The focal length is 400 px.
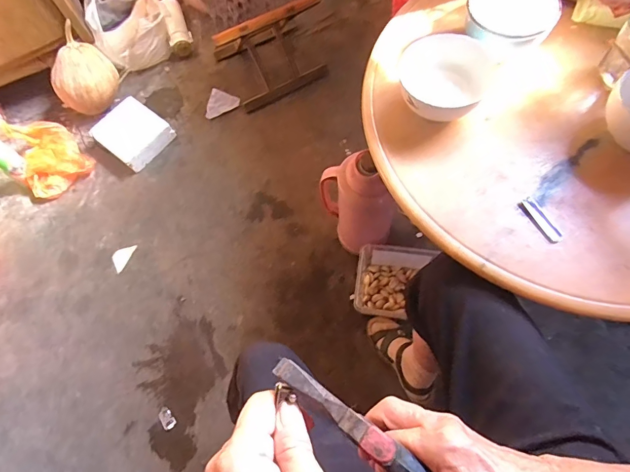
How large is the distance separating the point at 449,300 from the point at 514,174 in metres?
0.181

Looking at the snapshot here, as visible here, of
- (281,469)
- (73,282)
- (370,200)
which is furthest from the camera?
(73,282)

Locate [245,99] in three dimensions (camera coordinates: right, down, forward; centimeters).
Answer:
(-20.6, -40.7, 118.0)

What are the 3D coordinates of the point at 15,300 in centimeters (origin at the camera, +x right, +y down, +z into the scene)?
(-78.2, 16.9, 103.7)

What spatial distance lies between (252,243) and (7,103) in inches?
36.05

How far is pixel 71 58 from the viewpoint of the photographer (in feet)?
3.458

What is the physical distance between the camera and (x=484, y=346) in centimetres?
44.6

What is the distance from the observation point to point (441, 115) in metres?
0.521

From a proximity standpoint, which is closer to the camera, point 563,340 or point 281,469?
point 281,469

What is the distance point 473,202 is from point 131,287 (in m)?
0.860

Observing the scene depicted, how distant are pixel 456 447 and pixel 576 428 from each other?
0.235m

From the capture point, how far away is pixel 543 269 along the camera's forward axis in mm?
467

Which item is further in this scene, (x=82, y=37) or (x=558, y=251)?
(x=82, y=37)

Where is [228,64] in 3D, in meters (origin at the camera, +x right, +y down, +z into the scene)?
(-0.270, -0.536, 1.236)

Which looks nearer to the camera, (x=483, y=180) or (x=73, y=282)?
(x=483, y=180)

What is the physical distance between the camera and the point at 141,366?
0.939 metres

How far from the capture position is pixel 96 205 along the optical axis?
3.675ft

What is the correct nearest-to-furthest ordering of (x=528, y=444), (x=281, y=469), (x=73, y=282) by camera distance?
(x=281, y=469) → (x=528, y=444) → (x=73, y=282)

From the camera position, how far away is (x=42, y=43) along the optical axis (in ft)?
3.354

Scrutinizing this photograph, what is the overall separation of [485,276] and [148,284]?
82.7cm

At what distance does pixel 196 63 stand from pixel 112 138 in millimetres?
360

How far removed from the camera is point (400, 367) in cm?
82.5

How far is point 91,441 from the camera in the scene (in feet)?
2.967
